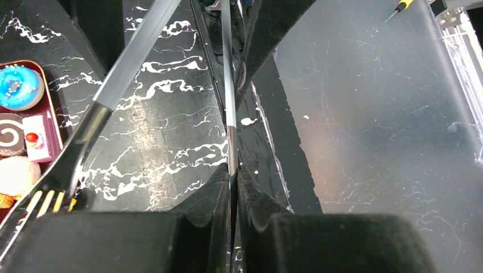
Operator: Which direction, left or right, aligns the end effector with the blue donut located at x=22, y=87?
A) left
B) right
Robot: A) left
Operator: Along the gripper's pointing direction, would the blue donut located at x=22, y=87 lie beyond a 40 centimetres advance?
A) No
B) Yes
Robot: A) No
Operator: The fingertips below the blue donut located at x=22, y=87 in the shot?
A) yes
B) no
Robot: A) yes
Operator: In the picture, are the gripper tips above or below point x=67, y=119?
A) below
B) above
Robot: A) below
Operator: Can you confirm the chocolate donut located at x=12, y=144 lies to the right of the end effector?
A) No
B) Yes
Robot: A) No
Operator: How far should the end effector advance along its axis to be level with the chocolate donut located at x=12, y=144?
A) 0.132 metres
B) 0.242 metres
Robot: A) 0.132 metres
